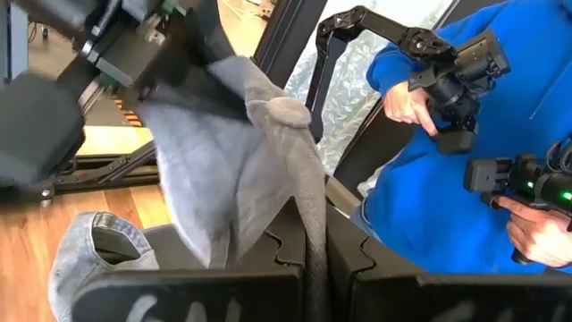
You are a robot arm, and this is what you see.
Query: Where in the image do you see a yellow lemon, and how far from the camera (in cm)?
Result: This image doesn't seem to have a yellow lemon in it.
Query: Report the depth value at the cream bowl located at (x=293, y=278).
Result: I'd need a view that shows the cream bowl, and this one doesn't.
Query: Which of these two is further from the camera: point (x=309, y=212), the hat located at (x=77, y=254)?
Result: The hat located at (x=77, y=254)
